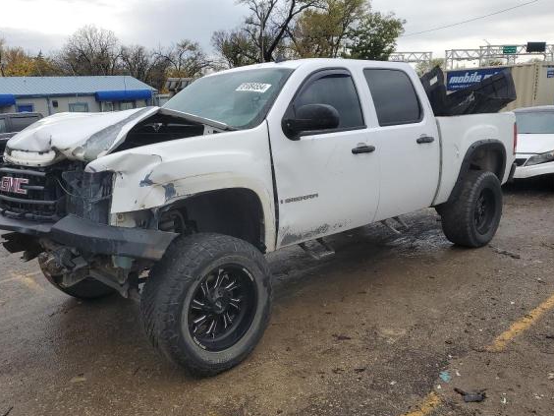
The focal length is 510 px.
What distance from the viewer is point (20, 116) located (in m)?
15.3

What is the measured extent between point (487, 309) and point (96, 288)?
135 inches

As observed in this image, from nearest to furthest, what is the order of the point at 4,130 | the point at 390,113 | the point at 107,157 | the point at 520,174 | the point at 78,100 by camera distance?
the point at 107,157 < the point at 390,113 < the point at 520,174 < the point at 4,130 < the point at 78,100

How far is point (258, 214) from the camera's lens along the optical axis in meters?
3.59

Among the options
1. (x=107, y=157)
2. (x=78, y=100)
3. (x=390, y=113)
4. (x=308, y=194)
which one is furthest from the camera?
(x=78, y=100)

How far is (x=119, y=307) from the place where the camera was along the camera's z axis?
15.0ft

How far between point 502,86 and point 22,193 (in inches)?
198

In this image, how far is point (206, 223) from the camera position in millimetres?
3789

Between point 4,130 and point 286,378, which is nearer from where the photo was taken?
point 286,378

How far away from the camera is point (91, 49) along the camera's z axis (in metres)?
57.1

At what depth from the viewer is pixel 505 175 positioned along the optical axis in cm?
617

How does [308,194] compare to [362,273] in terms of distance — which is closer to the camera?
[308,194]

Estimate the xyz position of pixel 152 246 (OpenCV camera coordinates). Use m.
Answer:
(-0.70, 0.22, 2.87)

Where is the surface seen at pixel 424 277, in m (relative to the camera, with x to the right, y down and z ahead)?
(1.46, 0.69, 5.07)

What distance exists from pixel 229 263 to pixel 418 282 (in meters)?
2.43

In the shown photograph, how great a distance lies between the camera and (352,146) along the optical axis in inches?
162

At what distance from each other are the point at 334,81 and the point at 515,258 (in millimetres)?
2930

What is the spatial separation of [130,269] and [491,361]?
243cm

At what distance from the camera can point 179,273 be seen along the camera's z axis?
2.99m

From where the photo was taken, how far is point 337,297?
15.2ft

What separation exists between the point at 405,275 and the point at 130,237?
3.19m

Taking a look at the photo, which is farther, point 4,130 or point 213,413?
point 4,130

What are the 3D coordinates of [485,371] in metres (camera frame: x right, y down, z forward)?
(1.33, 1.04, 3.28)
